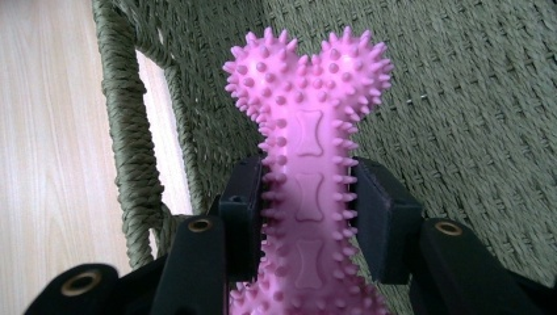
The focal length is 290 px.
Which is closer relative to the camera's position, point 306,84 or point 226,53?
point 306,84

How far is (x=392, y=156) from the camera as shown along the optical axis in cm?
18.6

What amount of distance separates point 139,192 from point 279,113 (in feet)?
0.18

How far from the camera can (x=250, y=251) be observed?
69 mm

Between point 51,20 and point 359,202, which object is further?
point 51,20

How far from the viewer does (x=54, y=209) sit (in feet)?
0.82

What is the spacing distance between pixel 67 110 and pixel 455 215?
326 millimetres

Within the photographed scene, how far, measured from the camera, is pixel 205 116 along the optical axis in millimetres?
180

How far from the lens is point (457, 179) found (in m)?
0.18

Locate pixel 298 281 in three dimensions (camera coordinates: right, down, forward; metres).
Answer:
(0.005, 0.032, 0.073)

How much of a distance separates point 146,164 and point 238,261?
0.05 m

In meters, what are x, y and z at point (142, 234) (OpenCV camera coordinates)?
(-0.040, 0.023, 0.085)

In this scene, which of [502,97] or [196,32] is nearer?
[502,97]

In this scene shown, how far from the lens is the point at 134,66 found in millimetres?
114

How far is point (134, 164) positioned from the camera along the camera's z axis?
0.317ft

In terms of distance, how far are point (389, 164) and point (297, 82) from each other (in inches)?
5.10

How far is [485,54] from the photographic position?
18.2 cm

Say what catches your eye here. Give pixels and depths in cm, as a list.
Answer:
- pink spiky bone-shaped toy (309, 131): 7.7 cm
- green woven basket (461, 99): 18.2 cm
